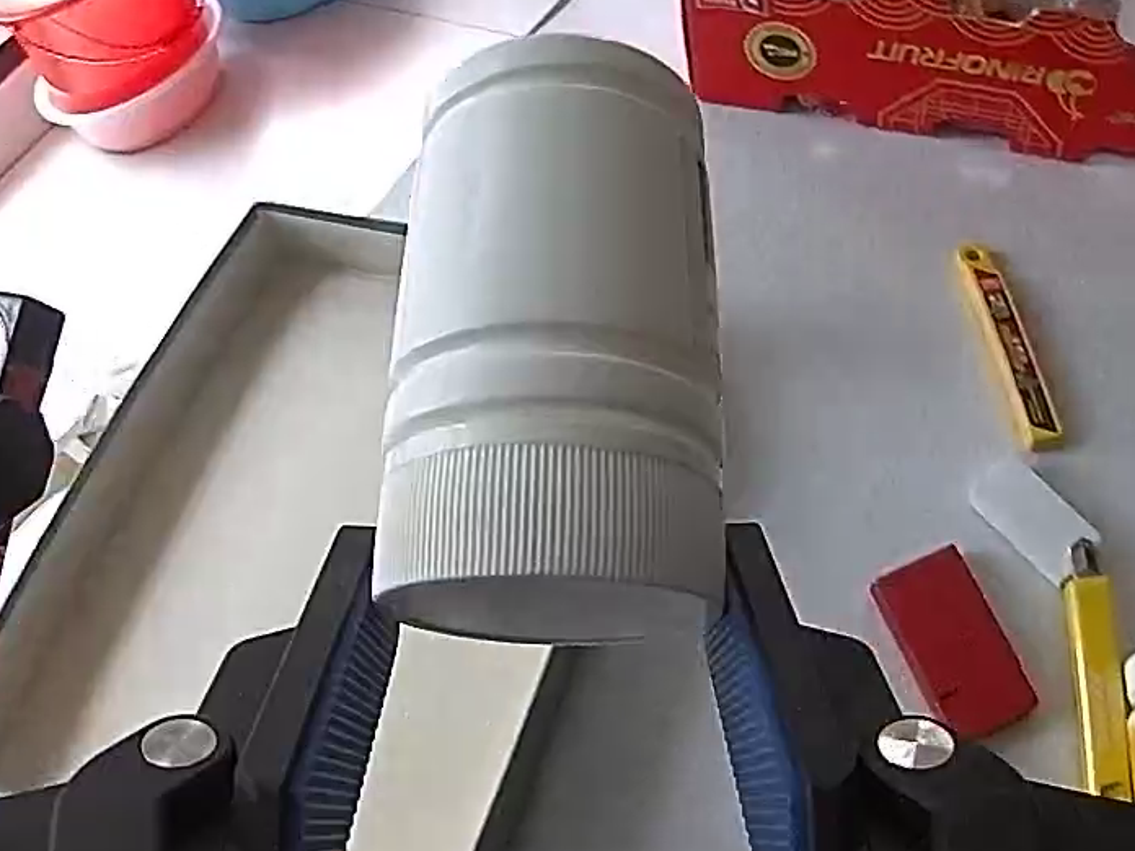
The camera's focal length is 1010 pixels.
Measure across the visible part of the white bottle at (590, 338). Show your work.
Physical size ≈ 3.6 cm
Edges: (395, 338), (716, 338)
Size in the image = 716 − 395 = 321 px
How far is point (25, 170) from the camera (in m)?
1.50
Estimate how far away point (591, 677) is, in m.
0.33
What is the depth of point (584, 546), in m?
0.10
